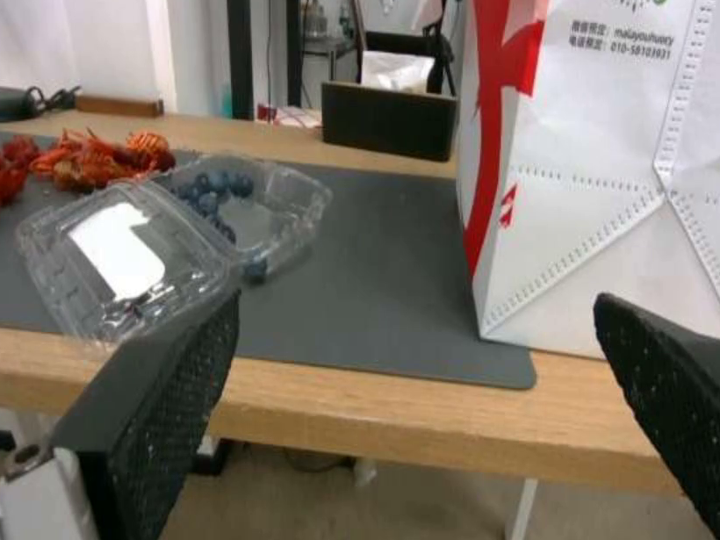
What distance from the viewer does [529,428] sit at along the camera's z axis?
0.789 feet

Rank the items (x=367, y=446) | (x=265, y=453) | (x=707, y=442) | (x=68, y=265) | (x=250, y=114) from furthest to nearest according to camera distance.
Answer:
(x=265, y=453)
(x=250, y=114)
(x=68, y=265)
(x=367, y=446)
(x=707, y=442)

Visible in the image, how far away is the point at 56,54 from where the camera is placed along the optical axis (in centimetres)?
88.2

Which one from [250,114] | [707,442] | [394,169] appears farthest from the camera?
[250,114]

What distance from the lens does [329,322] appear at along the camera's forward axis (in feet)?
1.033

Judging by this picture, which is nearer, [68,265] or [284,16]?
[68,265]

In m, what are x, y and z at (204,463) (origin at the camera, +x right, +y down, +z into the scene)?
(-0.436, 0.408, 1.205)

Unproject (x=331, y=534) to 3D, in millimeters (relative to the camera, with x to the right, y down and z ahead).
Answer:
(-72, 510, 1084)

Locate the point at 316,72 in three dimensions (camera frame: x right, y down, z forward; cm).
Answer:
(-19.0, -65.5, 191.9)

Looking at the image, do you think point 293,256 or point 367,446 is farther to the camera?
point 293,256

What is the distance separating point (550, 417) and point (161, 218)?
32.4 cm

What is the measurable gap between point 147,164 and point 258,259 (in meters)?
0.274

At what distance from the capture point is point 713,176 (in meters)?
0.246

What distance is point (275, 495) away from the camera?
3.816ft

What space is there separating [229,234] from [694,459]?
0.362 m

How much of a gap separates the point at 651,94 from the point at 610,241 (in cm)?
6.9

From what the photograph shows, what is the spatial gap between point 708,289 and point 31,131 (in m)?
0.888

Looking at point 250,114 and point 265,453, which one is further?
point 265,453

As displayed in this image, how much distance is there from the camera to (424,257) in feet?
1.350

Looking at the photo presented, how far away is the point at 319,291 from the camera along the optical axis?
349 millimetres

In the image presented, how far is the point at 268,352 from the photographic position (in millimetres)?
285

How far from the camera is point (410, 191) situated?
0.578m

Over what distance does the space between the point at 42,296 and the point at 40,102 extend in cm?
63.8
